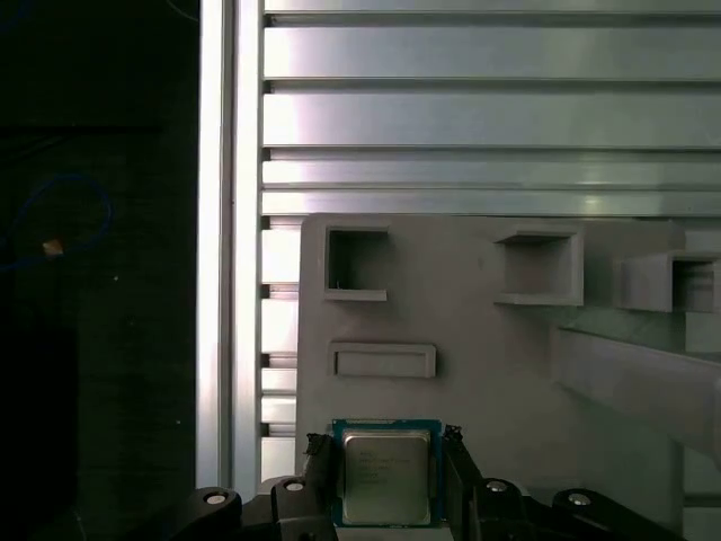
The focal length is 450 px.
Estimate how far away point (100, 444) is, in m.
1.091
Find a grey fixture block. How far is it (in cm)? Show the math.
Position in the image: (679, 281)
Edges: (667, 311), (668, 253)
Span in the image = sqrt((668 - 667)**2 + (311 - 253)**2) = 58 px
Actual span ~ 2.8 cm
Distance = focal length * actual span / span in the image = 450 * 2.8 / 58 = 21.7 cm
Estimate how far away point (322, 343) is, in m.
0.249
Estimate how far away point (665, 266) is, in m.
0.210
